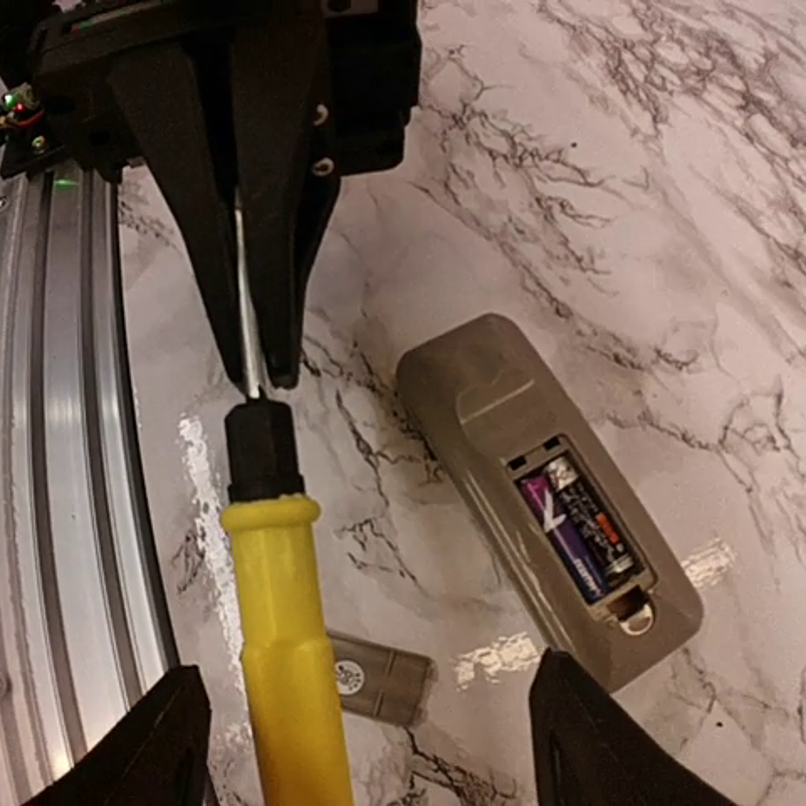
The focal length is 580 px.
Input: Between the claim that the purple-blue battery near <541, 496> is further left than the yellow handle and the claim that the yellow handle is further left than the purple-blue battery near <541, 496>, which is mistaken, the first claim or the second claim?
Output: the first claim
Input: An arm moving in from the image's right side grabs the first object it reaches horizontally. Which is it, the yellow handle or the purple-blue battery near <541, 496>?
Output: the purple-blue battery
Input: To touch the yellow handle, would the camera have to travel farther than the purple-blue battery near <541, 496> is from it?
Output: no
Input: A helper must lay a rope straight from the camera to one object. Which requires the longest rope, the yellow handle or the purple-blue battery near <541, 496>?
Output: the purple-blue battery
